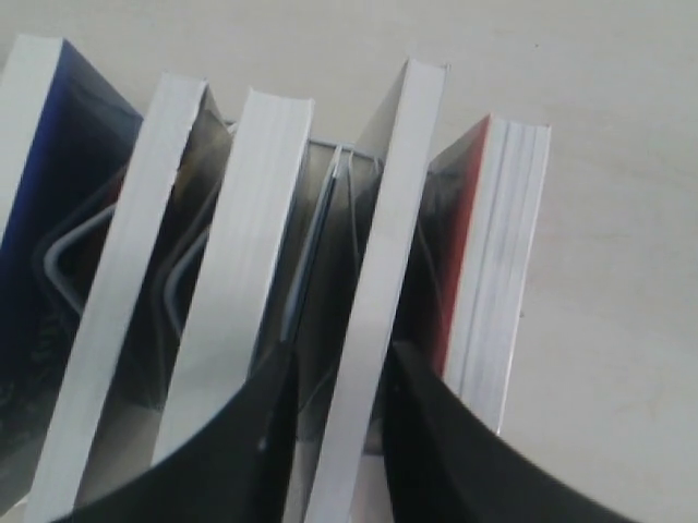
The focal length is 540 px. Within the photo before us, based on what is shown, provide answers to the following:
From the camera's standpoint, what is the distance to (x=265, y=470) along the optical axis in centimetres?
7.2

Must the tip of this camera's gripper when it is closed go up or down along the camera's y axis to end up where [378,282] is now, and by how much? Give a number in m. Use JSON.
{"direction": "up", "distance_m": 0.021}

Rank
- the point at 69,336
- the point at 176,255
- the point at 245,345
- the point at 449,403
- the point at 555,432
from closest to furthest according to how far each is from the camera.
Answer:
1. the point at 449,403
2. the point at 245,345
3. the point at 176,255
4. the point at 69,336
5. the point at 555,432

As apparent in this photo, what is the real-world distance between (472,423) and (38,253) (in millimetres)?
131

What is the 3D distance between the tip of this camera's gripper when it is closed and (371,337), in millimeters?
18

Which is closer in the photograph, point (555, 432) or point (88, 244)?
point (88, 244)

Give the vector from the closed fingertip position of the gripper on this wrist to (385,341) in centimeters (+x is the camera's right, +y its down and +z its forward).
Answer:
(1.0, -0.6, 1.5)

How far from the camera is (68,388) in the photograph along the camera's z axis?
129 mm

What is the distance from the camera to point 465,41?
0.36 meters

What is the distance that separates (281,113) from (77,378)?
3.21 inches

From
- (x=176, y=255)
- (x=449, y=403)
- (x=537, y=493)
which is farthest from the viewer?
(x=176, y=255)

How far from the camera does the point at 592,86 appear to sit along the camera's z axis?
0.36 metres

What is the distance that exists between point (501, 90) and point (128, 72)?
0.25 meters

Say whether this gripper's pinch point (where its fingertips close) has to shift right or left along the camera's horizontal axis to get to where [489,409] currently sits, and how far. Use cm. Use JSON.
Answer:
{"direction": "right", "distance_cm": 3.6}

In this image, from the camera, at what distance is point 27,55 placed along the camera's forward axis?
5.53 inches

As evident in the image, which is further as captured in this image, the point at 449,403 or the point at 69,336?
the point at 69,336

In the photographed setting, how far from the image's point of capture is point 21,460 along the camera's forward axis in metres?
0.17

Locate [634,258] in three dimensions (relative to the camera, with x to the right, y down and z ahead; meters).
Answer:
(0.187, 0.012, 0.353)

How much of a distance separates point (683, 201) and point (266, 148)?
12.88 inches

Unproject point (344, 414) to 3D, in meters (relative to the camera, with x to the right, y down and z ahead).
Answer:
(-0.001, 0.043, 0.133)

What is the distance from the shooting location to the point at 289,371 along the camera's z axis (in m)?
0.10

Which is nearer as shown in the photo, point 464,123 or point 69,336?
point 69,336

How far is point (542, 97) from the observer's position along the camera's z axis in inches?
14.20

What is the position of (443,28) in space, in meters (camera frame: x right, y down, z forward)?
(0.064, -0.142, 0.363)

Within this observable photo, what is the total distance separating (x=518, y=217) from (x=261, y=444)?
9.2 cm

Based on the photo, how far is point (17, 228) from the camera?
0.14 meters
